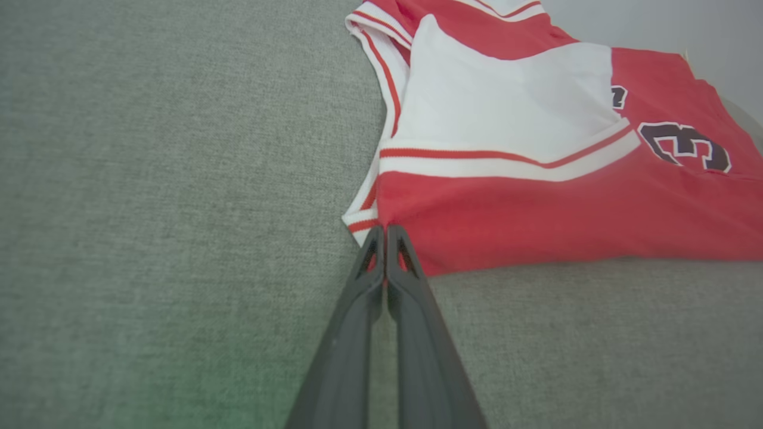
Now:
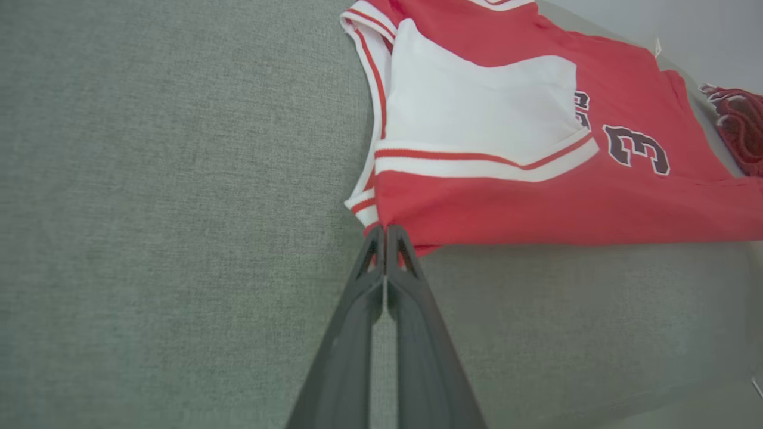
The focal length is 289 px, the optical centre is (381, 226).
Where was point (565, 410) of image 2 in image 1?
out of view
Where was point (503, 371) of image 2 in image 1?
out of view
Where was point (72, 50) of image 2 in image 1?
out of view
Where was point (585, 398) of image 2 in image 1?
out of view
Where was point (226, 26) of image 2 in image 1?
[177, 146]
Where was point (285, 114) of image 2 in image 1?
[257, 293]
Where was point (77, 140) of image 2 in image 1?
out of view
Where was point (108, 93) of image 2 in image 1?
out of view
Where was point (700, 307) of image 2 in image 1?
out of view
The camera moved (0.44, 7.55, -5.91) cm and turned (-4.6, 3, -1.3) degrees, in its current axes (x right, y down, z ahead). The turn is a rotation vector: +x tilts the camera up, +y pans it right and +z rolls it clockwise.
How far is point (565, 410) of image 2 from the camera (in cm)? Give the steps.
In image 1: out of view, so can't triangulate
Depth by eye ~ 16.4 cm
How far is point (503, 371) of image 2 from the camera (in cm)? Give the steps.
In image 1: out of view, so can't triangulate
Depth by eye ~ 15.8 cm
